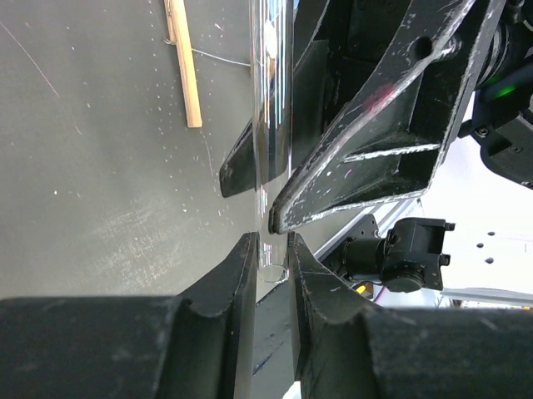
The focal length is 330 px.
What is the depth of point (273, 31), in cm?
11.3
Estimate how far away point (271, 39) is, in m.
0.114
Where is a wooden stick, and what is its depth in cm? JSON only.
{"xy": [178, 16], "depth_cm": 32.2}
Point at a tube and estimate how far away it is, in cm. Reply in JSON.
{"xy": [271, 16], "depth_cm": 11.2}
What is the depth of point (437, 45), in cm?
10.9
